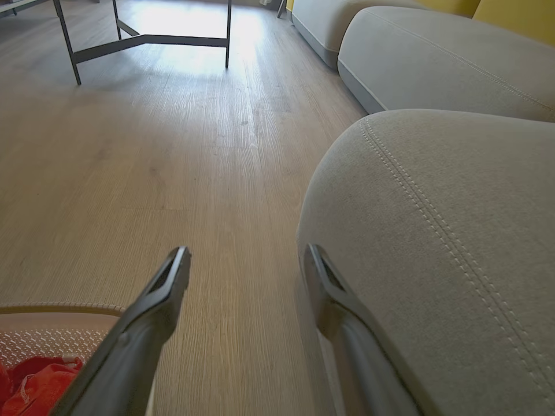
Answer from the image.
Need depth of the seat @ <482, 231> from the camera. About 223 millimeters.
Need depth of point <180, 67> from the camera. About 1345 millimeters.
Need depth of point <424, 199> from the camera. About 255 millimeters.
